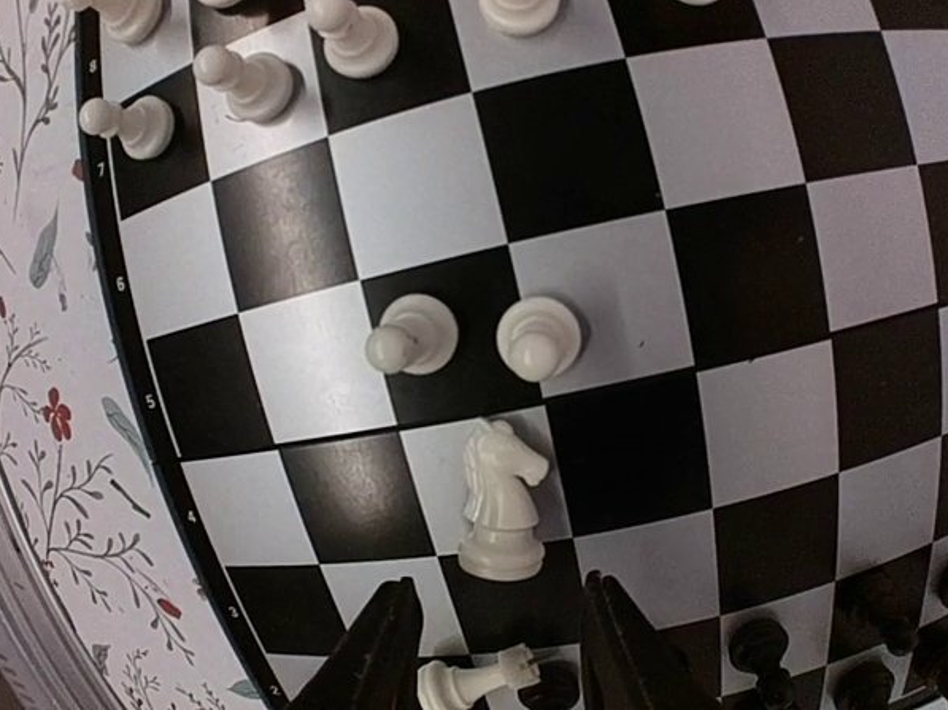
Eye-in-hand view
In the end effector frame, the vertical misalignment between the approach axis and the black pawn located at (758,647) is 3 cm down.
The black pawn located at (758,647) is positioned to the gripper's right.
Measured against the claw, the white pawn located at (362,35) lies left.
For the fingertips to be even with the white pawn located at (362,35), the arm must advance 5 cm.
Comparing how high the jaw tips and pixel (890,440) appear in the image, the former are lower.
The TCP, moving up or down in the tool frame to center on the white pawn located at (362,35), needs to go 10 cm up.
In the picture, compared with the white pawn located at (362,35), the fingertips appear lower.
